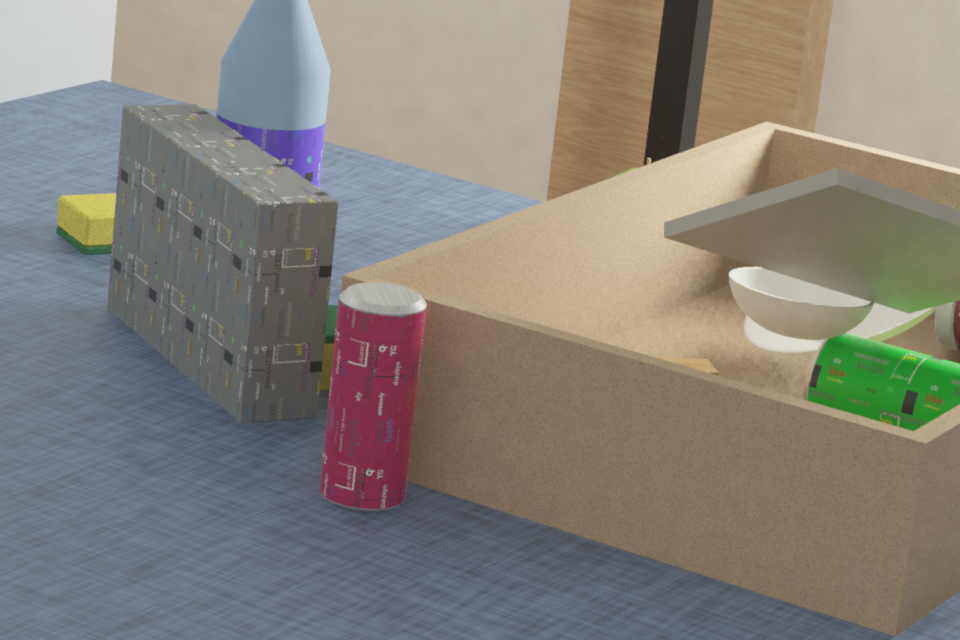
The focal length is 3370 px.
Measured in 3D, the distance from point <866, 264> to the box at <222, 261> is 0.42 m.
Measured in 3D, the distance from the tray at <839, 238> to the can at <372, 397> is 0.33 m.
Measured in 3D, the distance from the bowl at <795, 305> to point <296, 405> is 0.33 m.
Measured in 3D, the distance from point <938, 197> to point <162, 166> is 0.61 m.
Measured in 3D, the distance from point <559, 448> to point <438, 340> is 0.10 m.
